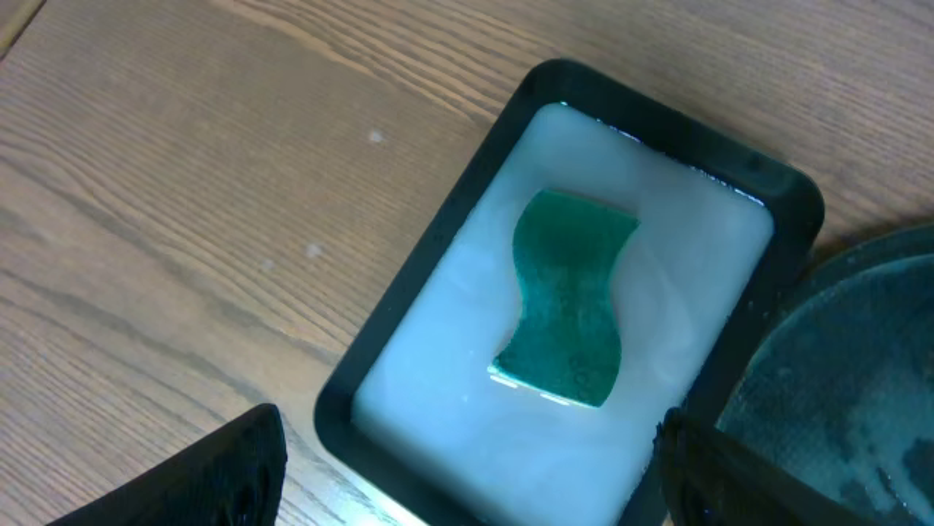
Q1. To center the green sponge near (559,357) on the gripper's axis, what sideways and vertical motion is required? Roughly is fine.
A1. 5 centimetres to the right / 9 centimetres down

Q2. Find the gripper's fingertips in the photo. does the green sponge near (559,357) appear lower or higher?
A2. higher

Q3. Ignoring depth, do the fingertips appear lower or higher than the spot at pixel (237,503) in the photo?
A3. higher

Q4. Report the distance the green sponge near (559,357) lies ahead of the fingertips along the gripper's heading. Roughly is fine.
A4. ~14 centimetres

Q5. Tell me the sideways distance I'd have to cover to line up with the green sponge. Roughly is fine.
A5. 5 centimetres to the right

